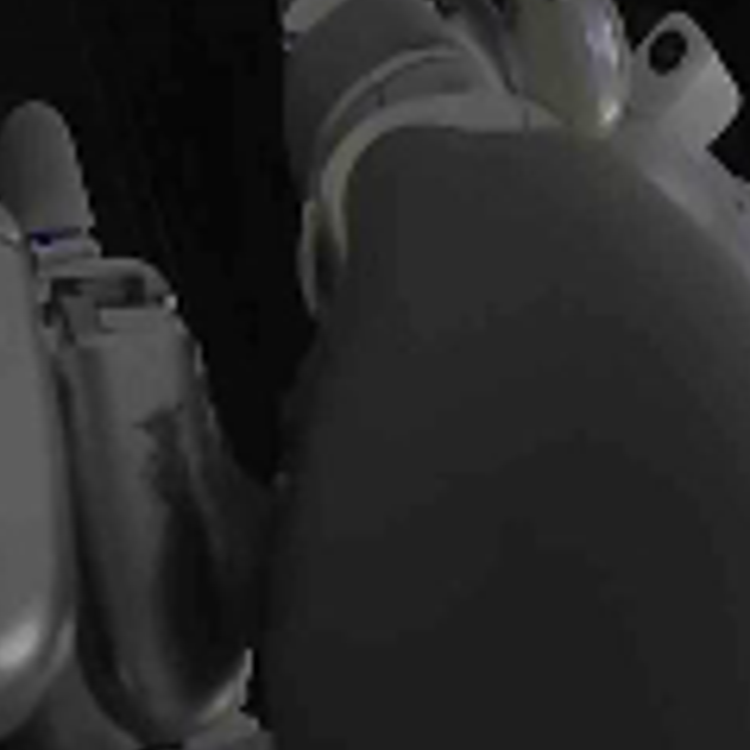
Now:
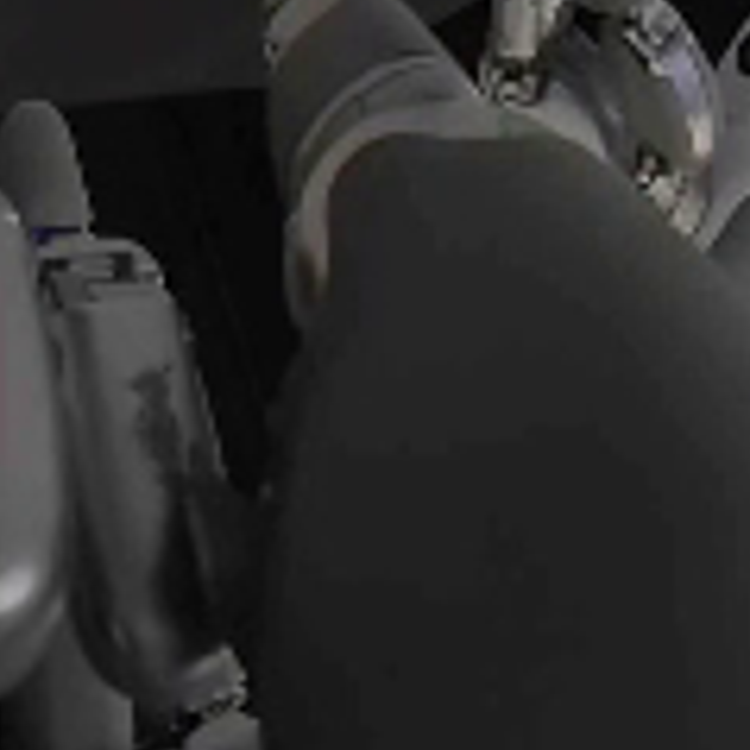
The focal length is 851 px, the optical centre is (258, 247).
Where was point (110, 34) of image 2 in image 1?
out of view
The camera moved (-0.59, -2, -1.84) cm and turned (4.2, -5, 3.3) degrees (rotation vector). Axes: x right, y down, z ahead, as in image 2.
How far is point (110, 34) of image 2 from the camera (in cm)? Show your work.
Match in image 1: out of view, so can't triangulate
Depth by eye ≈ 41.5 cm
